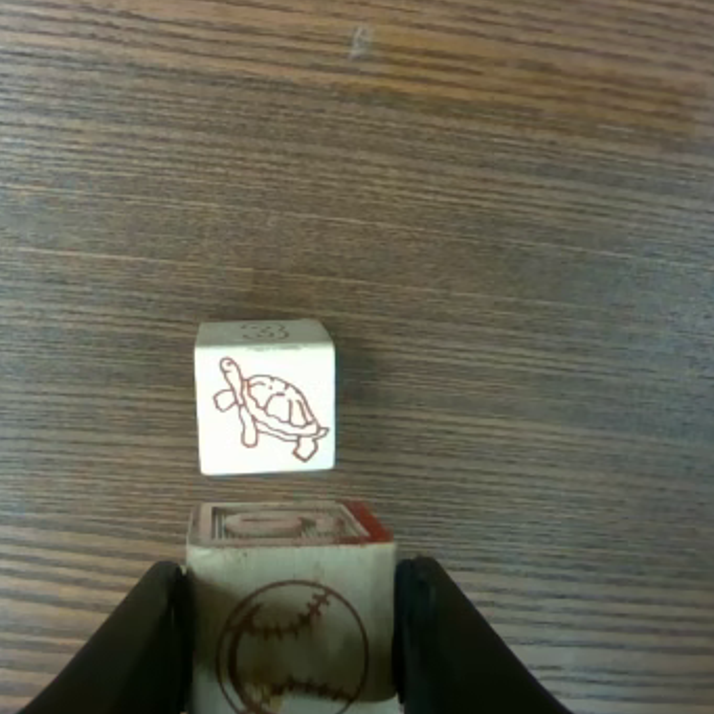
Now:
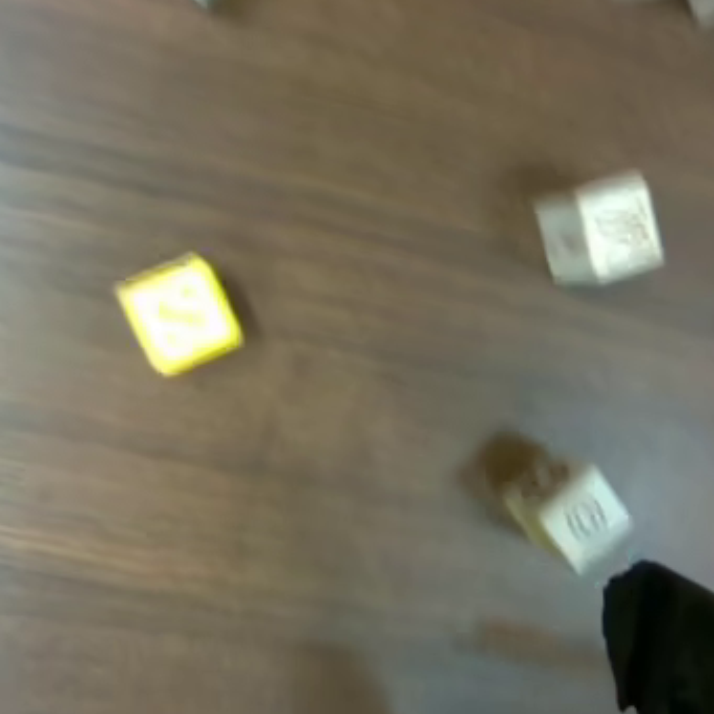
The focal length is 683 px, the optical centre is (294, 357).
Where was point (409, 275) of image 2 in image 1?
out of view
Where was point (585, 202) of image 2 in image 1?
out of view
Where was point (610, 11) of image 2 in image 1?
out of view
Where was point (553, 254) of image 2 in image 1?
out of view
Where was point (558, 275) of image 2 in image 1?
out of view
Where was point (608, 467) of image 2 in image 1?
out of view
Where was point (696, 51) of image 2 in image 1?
out of view
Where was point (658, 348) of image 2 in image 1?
out of view
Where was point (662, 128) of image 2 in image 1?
out of view
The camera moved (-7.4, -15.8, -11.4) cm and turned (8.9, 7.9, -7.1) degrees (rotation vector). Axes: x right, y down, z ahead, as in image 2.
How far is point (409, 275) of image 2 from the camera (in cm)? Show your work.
Same point in image 1: out of view, so can't triangulate
Depth by eye ≈ 26.6 cm
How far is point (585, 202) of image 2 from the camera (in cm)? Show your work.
Same point in image 1: out of view, so can't triangulate
Depth by eye ≈ 24.5 cm
